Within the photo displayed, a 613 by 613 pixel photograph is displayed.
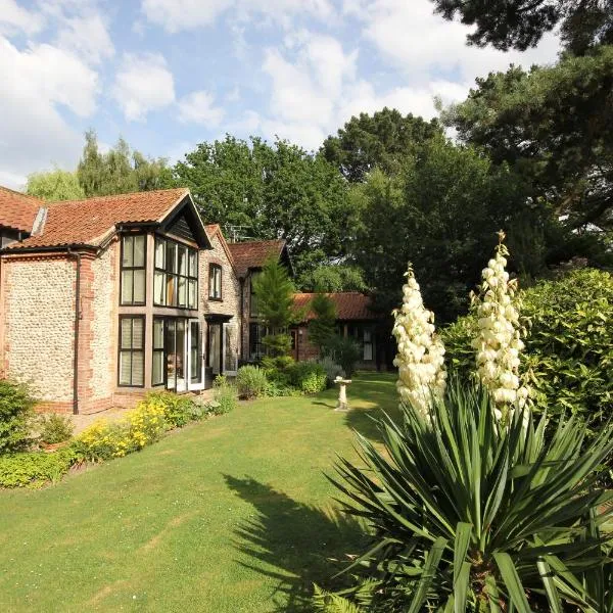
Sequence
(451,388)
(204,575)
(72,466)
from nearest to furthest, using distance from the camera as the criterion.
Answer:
1. (451,388)
2. (204,575)
3. (72,466)

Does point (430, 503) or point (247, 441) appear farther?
point (247, 441)

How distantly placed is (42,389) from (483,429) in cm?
1562

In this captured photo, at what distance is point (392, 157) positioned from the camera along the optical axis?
4781 centimetres

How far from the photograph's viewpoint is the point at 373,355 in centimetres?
2914

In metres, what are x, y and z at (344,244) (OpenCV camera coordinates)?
(3.16, -5.10, 37.94)

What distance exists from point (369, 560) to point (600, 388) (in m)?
3.90

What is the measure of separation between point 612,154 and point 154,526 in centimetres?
1513

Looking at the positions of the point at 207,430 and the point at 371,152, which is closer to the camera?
the point at 207,430

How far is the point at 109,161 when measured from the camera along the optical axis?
116ft

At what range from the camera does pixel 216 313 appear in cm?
2344

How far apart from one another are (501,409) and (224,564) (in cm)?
372

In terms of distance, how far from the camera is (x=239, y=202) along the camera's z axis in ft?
119

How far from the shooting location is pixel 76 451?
10.7m

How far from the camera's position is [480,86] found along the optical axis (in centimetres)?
3084

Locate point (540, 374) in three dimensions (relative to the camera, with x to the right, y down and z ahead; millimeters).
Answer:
(3160, 916, 6203)

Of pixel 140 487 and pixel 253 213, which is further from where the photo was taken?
pixel 253 213

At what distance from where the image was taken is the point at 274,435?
11.7 meters

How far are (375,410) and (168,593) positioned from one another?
9.90 meters

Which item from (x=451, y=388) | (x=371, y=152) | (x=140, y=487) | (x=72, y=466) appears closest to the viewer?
(x=451, y=388)

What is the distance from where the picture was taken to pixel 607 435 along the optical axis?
11.5 ft

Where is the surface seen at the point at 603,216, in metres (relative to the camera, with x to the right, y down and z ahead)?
(15.08, -4.60, 23.39)

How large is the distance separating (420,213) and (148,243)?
12081mm
